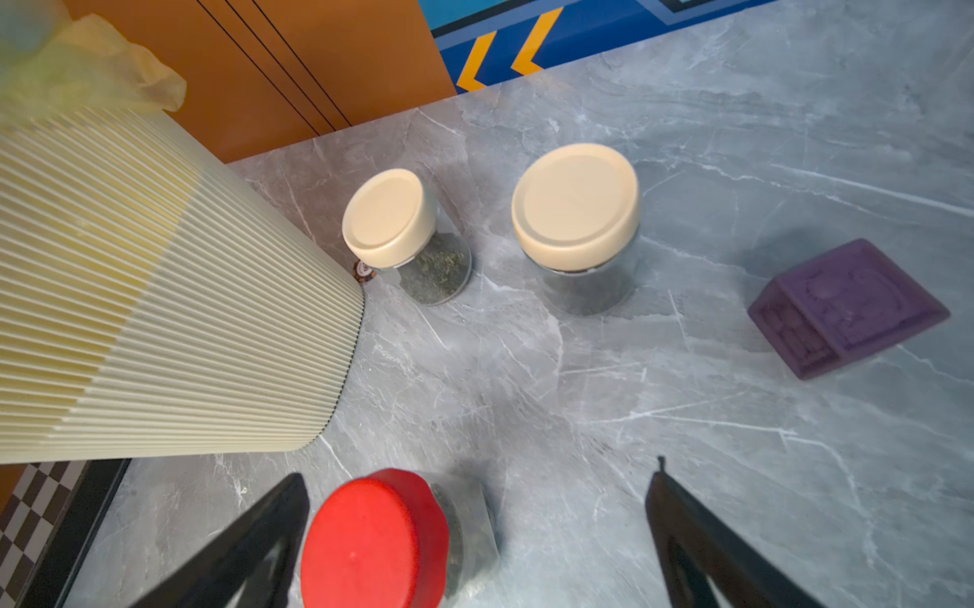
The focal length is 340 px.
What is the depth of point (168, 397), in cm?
22.5
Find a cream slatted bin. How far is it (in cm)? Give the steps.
Position in the image: (180, 315)
Endpoints: (181, 129), (181, 453)
Apparent span = 453 - 129 = 324 px
Actual span ≈ 22.0 cm
Depth = focal length × actual span / apparent span = 340 × 22.0 / 324 = 23.1 cm
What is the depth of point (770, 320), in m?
0.237
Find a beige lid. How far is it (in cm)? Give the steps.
Position in the image: (390, 212)
Endpoints: (350, 249), (425, 192)
Apparent span = √((425 - 350)² + (249 - 192)²) = 94 px
Actual span ≈ 7.7 cm
Depth = focal length × actual span / apparent span = 340 × 7.7 / 94 = 27.9 cm
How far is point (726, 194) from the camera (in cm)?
30.1
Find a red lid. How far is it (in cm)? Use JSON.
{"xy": [377, 545], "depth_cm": 16.1}
